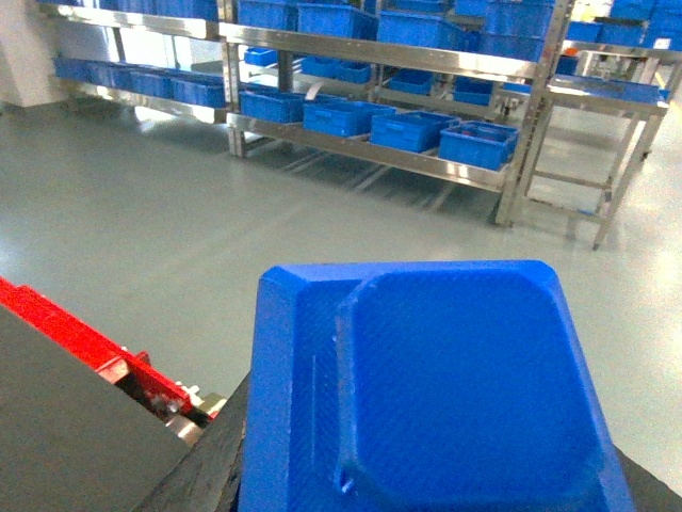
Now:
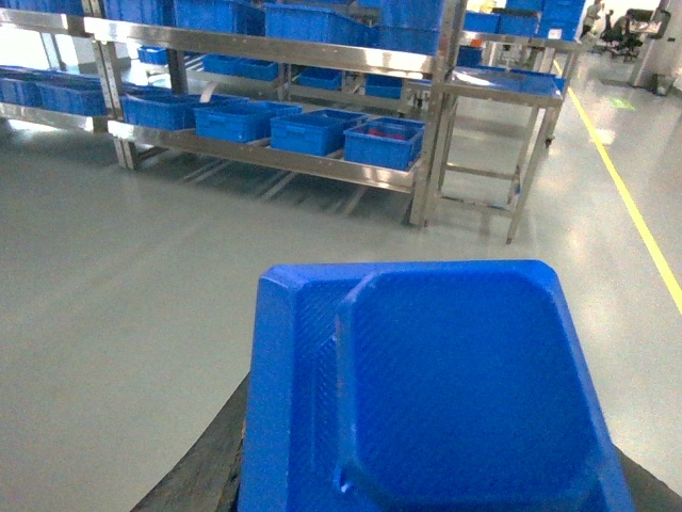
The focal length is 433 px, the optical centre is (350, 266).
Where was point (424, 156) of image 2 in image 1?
[517, 158]
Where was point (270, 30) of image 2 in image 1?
[382, 35]
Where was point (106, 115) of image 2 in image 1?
[224, 108]
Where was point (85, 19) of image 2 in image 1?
[220, 24]
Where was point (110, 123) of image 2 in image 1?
[228, 115]
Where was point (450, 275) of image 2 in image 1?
on the gripper
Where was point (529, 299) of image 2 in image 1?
on the gripper
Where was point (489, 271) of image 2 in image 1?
on the gripper
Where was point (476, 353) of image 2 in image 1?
on the gripper
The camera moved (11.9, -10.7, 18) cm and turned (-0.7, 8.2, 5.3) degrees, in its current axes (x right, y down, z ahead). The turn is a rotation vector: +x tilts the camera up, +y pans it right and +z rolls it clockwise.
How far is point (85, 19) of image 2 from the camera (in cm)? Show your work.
In image 1: (220, 24)
Lens distortion: small
Without the rotation = (220, 24) rotated by (0.7, -8.2, -5.3) degrees = (124, 19)
Parallax in x = 124 - 85 = 39 px
Pixels from centre = 124 - 350 = -226 px
Depth = (focal length * move right - pixels from centre * move ahead) / parallax = (433 * 11.9 - (-226) * 18) / 39 = (5152.7 - (-4068)) / 39 = 9220.7 / 39 = 236.4 cm
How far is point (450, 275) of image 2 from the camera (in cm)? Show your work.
In image 1: it moves with the camera, so can't triangulate
Depth: about 6.2 cm
